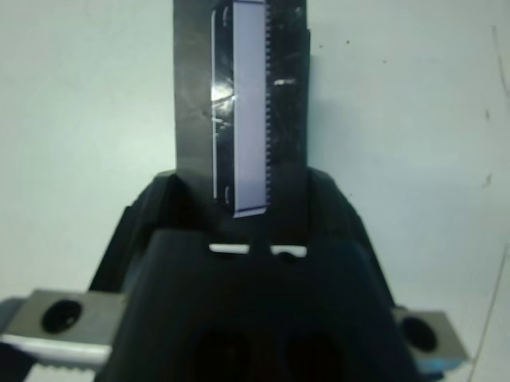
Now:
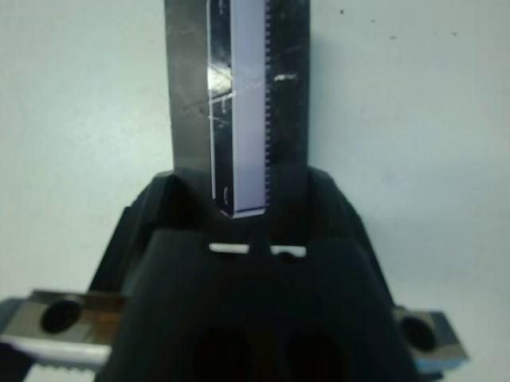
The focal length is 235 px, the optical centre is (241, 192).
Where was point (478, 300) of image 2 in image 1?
[444, 262]
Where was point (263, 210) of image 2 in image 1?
moved
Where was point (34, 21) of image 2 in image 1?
[133, 29]
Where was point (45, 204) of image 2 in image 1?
[124, 154]
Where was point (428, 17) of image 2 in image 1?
[411, 50]
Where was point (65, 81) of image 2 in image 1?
[151, 72]
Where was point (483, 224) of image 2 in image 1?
[447, 202]
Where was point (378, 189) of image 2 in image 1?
[365, 167]
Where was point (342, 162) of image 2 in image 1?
[340, 145]
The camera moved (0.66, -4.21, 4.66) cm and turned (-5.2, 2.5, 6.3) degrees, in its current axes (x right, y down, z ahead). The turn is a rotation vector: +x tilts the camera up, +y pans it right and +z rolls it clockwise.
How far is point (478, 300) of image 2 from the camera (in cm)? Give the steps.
Match in image 1: (444, 262)
Lens distortion: too large to triangulate
Estimated depth ≈ 12.8 cm
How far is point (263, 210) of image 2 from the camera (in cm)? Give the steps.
Match in image 1: it moved, so can't triangulate
Estimated depth ≈ 9.2 cm
